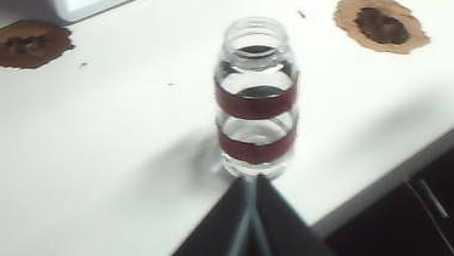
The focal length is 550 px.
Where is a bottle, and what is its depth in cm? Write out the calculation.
Position in the image: (256, 73)
Opposite edges: (215, 95), (295, 97)
Apparent span = √((295 - 215)² + (97 - 95)²) = 80 px
Real span ≈ 5.9 cm
Depth = focal length × real span / apparent span = 550 × 5.9 / 80 = 40.6 cm
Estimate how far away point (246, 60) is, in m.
0.378
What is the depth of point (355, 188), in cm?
44.3
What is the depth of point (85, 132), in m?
0.503
